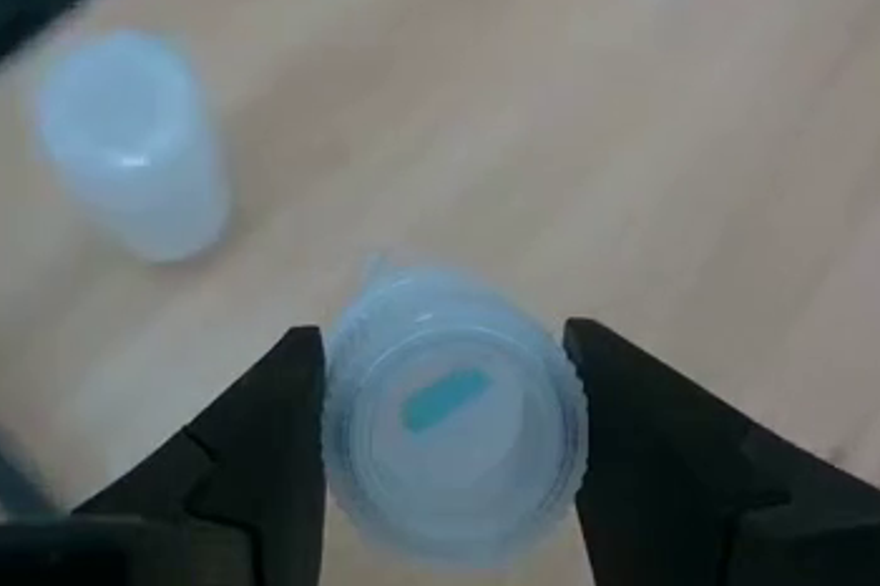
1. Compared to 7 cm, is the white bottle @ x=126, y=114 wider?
No
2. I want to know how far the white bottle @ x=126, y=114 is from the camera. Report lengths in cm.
The white bottle @ x=126, y=114 sits about 14.8 cm away.
